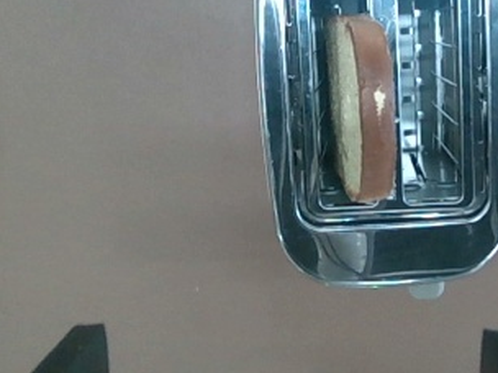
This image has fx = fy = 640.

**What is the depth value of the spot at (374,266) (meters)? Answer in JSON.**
{"answer_m": 0.399}

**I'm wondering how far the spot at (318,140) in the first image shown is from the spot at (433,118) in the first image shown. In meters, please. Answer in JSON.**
{"answer_m": 0.083}

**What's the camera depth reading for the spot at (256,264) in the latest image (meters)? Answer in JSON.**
{"answer_m": 0.605}

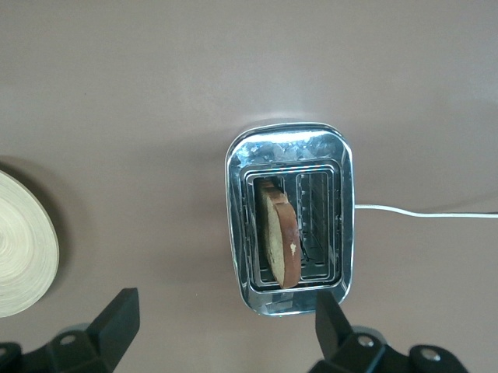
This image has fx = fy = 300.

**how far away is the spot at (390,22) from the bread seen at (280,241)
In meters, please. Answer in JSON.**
{"answer_m": 0.412}

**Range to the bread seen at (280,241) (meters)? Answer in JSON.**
{"answer_m": 0.322}

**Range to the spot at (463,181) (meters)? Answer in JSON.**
{"answer_m": 0.545}

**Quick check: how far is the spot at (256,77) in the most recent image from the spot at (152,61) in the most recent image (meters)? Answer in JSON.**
{"answer_m": 0.172}

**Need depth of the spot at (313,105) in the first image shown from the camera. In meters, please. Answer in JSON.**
{"answer_m": 0.380}

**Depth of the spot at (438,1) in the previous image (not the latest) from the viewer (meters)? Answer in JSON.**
{"answer_m": 0.375}

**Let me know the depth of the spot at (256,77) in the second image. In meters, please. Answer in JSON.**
{"answer_m": 0.501}

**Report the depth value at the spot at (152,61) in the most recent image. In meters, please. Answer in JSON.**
{"answer_m": 0.494}

